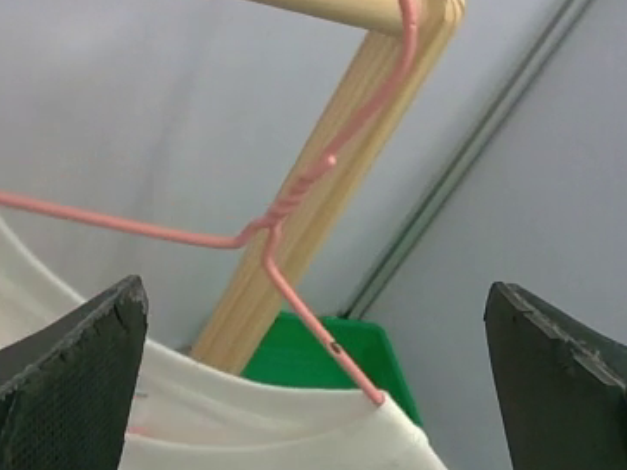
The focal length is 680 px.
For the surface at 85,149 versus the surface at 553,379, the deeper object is the surface at 85,149.
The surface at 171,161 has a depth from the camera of 631 millimetres.
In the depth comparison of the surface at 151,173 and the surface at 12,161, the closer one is the surface at 12,161.
